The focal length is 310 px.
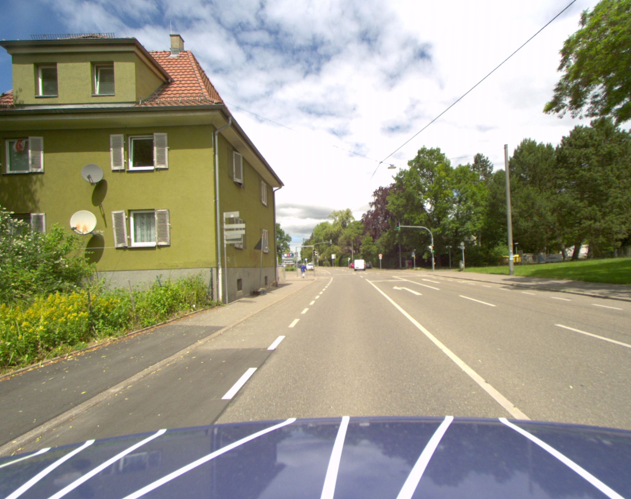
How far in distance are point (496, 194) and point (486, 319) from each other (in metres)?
34.6

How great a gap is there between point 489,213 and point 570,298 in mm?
32022

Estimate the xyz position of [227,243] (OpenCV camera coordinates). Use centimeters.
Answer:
(-311, -19, 1157)

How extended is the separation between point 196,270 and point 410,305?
303 inches

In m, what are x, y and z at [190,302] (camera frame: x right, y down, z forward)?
(-3.82, 1.67, 9.97)

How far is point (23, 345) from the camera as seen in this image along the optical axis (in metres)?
5.30

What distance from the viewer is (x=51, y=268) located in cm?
837

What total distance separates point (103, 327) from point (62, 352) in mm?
1092

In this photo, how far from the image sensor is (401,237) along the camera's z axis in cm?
4918

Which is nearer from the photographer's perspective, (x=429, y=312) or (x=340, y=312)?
(x=429, y=312)

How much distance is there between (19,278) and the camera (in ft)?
24.0

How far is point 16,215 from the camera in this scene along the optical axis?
12064 millimetres

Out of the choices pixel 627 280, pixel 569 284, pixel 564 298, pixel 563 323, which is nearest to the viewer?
pixel 563 323

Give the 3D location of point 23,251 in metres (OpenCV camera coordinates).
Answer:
(-6.83, 0.08, 8.03)

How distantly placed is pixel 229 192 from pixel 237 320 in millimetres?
5824

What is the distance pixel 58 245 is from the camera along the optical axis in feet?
28.0

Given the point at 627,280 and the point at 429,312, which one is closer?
the point at 429,312

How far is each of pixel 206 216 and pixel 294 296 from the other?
19.9 feet

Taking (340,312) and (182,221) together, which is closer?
(340,312)

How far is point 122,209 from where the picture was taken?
462 inches

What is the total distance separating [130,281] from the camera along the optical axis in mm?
11578

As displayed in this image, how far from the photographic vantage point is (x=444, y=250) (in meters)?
46.4

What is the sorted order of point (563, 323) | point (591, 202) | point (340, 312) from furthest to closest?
1. point (591, 202)
2. point (340, 312)
3. point (563, 323)
